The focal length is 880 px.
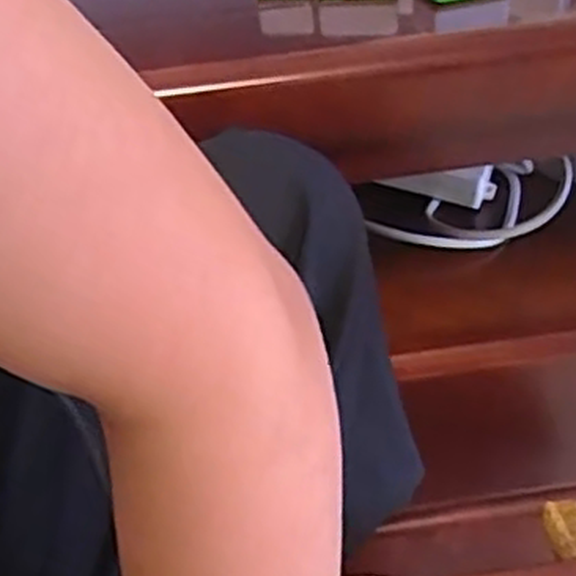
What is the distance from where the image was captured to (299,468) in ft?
0.755

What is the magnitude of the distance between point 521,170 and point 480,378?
21.3 cm

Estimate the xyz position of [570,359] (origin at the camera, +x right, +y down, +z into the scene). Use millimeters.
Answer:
(193, 48, 610)

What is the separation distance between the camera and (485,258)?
681 millimetres

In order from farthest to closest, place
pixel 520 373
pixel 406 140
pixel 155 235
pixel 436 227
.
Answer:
pixel 436 227, pixel 520 373, pixel 406 140, pixel 155 235

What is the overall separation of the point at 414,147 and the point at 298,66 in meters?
0.098

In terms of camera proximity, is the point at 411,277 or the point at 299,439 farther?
the point at 411,277

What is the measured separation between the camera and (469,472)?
652 mm

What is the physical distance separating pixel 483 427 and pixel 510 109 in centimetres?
24.3

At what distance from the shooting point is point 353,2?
0.516 m

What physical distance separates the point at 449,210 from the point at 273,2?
284 mm

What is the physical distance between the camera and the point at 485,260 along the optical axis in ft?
2.234

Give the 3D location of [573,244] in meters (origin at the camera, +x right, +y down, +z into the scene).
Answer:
(0.225, -0.035, 0.697)

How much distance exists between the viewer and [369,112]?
49.1 cm

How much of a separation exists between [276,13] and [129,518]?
36.8cm

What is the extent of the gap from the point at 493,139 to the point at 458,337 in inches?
6.15

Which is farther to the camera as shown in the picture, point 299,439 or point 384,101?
point 384,101

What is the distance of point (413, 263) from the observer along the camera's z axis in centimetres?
67.4

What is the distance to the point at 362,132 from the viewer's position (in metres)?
0.508

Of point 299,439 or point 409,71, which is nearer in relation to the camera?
point 299,439

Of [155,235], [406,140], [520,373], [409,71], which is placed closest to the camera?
[155,235]

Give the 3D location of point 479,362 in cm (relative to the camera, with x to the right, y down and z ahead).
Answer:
(13.0, 5.0, 60.6)

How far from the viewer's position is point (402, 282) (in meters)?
0.652
